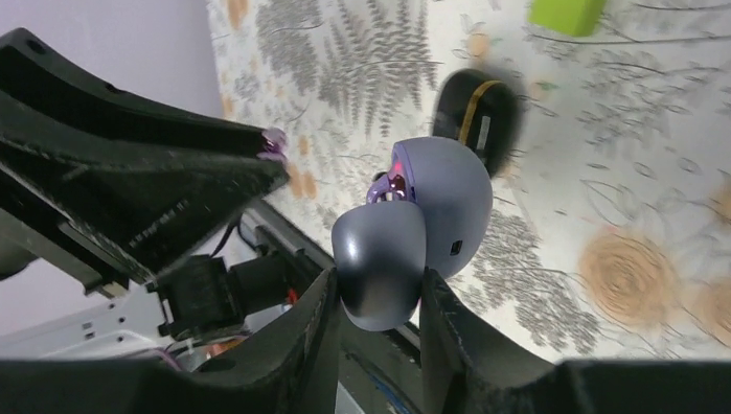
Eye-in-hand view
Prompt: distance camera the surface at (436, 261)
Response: About 13.7 cm.

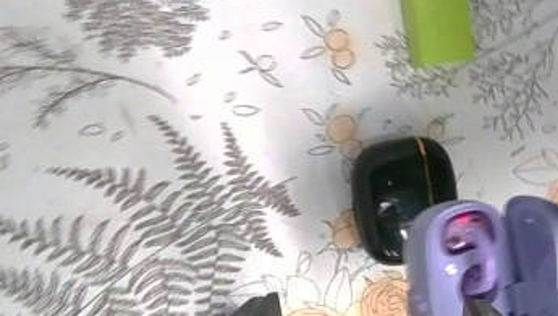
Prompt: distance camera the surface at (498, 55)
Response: About 30.8 cm.

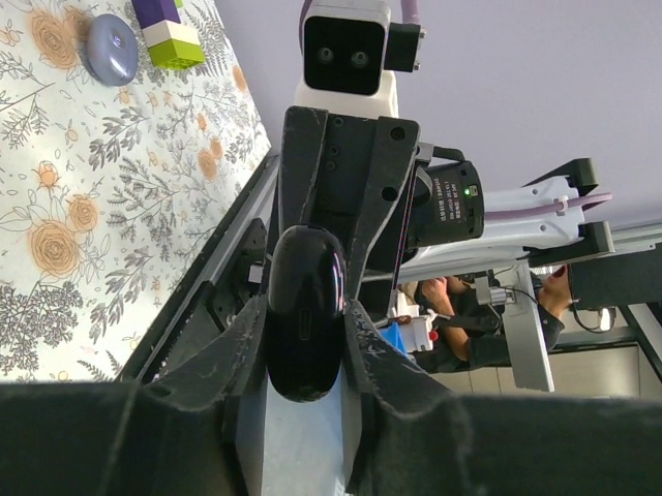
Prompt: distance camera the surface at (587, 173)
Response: About 42.3 cm.

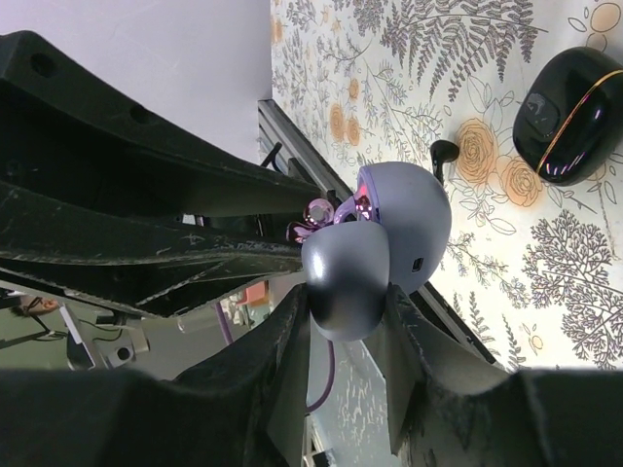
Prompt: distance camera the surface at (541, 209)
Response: About 20.5 cm.

